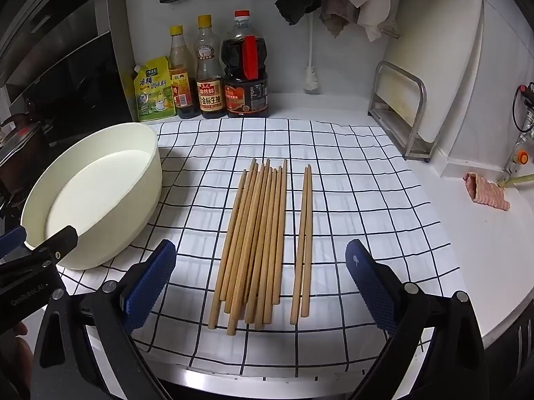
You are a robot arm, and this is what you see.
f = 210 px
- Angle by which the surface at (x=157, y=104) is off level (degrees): 69°
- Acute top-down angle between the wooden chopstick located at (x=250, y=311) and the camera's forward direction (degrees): 7°
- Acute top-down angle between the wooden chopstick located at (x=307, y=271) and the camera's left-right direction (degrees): 82°
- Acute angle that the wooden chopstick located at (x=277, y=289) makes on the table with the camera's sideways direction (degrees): 85°
